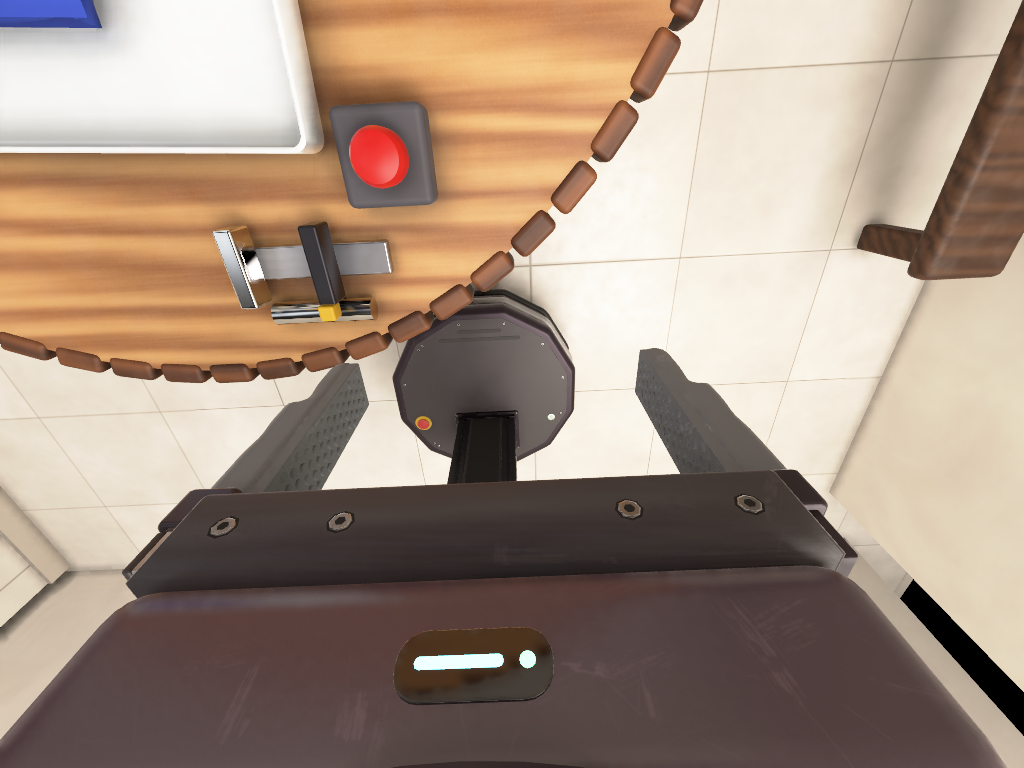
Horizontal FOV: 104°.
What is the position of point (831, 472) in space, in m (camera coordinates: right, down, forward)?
(1.302, 0.361, 1.633)

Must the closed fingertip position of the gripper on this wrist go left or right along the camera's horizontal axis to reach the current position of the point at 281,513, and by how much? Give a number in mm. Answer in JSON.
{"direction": "left", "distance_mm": 37}

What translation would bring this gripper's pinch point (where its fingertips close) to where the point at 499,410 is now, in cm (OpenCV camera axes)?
(-3.1, 7.9, 99.2)

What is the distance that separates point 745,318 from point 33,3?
1.517m

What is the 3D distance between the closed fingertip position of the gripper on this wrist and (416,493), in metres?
0.092

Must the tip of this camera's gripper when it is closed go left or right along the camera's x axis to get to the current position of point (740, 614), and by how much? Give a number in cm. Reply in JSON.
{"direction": "right", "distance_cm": 3.5}

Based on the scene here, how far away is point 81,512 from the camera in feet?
5.532

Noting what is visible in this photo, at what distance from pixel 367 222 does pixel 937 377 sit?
166.7 cm

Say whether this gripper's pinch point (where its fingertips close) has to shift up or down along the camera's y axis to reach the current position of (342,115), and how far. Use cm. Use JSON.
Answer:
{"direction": "up", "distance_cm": 24.9}

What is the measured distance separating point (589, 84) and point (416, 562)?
18.83 inches

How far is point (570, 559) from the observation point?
0.202 ft

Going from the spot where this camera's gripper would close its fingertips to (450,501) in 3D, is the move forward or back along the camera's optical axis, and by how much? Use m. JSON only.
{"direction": "back", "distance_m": 0.091}

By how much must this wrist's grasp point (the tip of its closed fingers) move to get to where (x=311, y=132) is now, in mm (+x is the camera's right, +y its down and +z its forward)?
(-188, -240, 223)

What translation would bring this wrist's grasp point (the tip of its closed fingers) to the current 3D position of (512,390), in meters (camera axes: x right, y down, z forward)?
(0.006, 0.021, 0.960)

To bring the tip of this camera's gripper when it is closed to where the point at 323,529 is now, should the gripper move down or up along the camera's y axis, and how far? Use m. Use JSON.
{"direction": "down", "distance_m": 0.028}

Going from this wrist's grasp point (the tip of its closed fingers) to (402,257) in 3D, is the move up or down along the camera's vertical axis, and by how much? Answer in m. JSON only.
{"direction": "up", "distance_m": 0.148}

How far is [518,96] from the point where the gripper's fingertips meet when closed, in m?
0.374

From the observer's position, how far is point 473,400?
1.138 meters

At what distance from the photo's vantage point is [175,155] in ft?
1.393

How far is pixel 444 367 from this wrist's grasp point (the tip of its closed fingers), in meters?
0.941
